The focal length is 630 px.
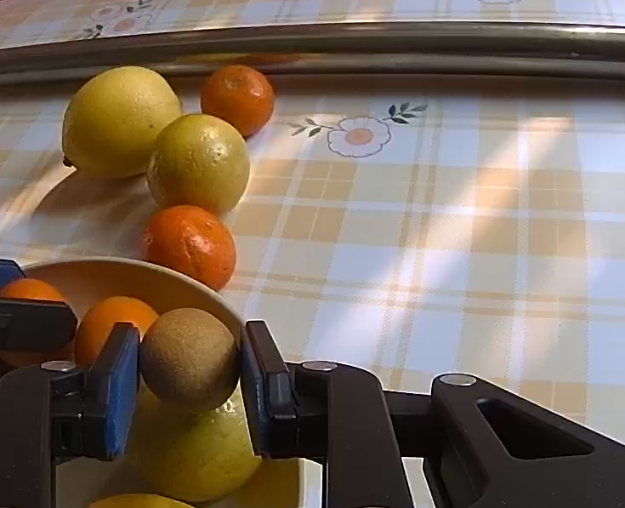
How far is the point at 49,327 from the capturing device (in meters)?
0.20

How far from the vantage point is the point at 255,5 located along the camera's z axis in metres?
0.41

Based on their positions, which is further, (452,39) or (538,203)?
(452,39)

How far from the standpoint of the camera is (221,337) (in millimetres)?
136

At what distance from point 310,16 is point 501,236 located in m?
0.21

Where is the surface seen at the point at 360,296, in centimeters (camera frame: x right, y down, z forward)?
(1.9, 1.7, 24.8)

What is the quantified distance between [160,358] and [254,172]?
0.596ft

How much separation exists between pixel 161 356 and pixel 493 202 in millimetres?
178

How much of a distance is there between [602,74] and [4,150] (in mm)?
344

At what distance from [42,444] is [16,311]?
13.1 cm

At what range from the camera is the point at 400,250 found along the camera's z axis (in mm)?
259

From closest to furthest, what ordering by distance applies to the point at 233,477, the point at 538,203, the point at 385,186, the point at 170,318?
the point at 170,318
the point at 233,477
the point at 538,203
the point at 385,186

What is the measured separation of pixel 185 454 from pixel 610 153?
226 millimetres

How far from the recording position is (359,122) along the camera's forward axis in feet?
1.03

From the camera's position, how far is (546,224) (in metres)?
0.25

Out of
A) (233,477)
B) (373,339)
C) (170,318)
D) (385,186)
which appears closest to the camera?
(170,318)

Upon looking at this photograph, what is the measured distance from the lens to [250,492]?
0.17 m

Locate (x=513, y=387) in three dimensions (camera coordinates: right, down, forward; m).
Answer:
(0.071, 0.047, 0.212)

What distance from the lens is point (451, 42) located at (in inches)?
11.97

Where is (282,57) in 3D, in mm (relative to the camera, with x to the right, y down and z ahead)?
(-14, -105, 329)

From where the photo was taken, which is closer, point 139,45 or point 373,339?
point 373,339

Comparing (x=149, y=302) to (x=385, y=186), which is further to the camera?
(x=385, y=186)

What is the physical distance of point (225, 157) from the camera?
262 millimetres
